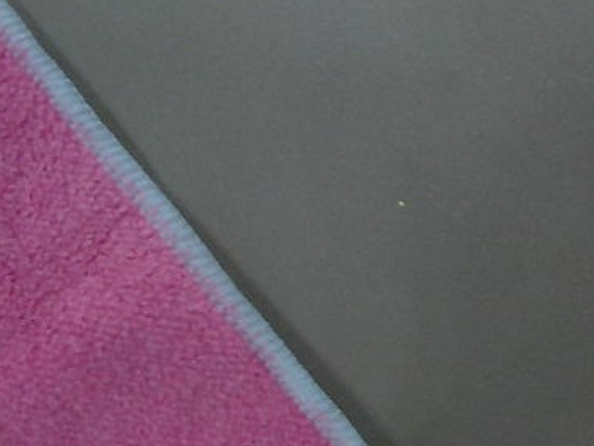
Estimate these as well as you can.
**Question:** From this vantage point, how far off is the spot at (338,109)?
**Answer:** about 17.1 cm

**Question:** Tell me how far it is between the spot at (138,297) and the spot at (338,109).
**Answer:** about 6.4 cm

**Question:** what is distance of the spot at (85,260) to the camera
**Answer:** about 18.1 cm

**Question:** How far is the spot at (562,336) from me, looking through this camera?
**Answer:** about 16.2 cm

